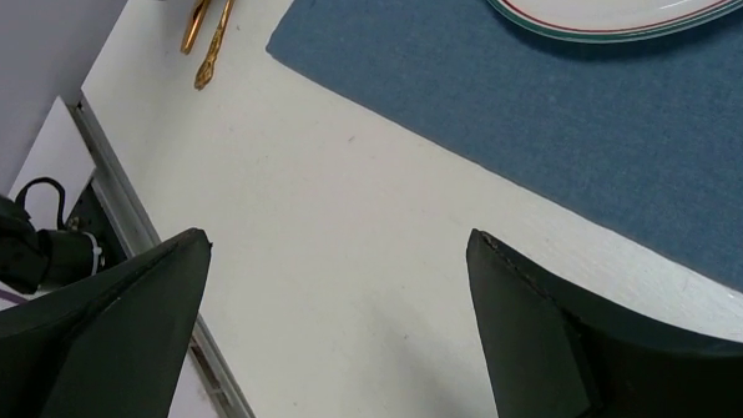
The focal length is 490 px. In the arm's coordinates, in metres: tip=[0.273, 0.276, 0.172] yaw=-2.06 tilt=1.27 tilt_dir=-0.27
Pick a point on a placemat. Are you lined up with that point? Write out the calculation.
Placemat: pixel (633, 135)
Where the gripper would land, going straight down: (510, 288)
Error right in the picture: about 0.073 m
Error up in the picture: about 0.072 m
Picture right, in the arm's axes = (cos(yaw), sin(yaw)) = (cos(-2.06), sin(-2.06)) = (-0.470, -0.883)
Picture up, in the arm's axes = (-sin(yaw), cos(yaw)) = (0.883, -0.470)
Move = error right * picture right + error up * picture up = 0.073 * (-0.470, -0.883) + 0.072 * (0.883, -0.470) = (0.029, -0.098) m
Target = tip + move = (0.273, 0.276) + (0.029, -0.098) = (0.302, 0.178) m
Length of the move = sqrt(0.029^2 + (-0.098)^2) = 0.102 m
Lined up (within 0.02 m)? 0.102 >= 0.02, so no
